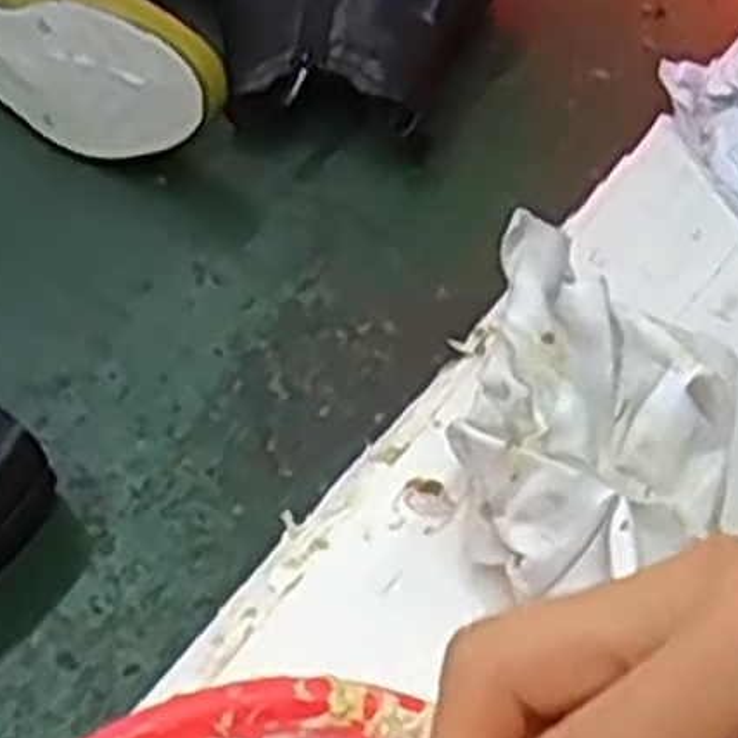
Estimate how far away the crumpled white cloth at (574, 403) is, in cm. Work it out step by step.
Edges: (522, 208), (522, 601)
True size ≈ 14.1 cm
Apparent size = 601 - 208 = 393 px
Focal length ≈ 1360 px
Depth = focal length · true size / apparent size = 1360 · 14.1 / 393 = 48.8 cm
